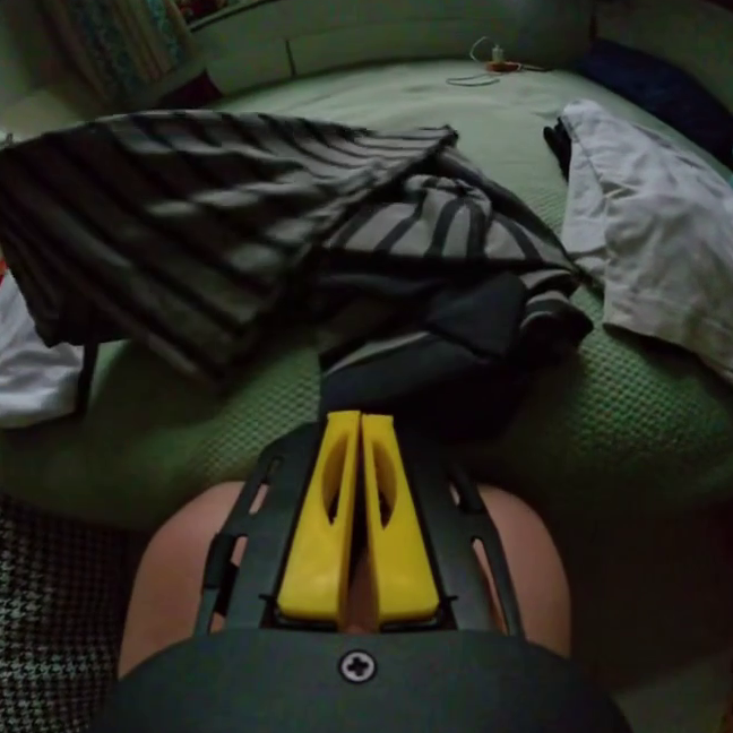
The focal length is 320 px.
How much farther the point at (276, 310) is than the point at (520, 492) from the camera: 2.4 inches.
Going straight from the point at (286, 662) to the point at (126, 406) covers 13.5 inches.
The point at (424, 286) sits 8.4 inches from the camera.
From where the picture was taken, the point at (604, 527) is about 7.3 inches away.
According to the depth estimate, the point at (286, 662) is 1.4 inches from the camera.
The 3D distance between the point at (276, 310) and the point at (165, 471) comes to 7.1 inches.
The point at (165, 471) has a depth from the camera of 9.8 inches.
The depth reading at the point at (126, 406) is 11.0 inches.
